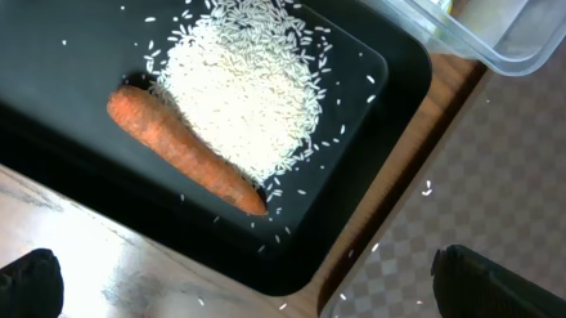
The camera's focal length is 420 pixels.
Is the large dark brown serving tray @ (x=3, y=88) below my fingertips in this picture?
no
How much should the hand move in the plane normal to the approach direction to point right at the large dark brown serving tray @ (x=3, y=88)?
left: 156 mm / down: 26 mm
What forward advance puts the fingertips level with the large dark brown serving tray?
179 mm
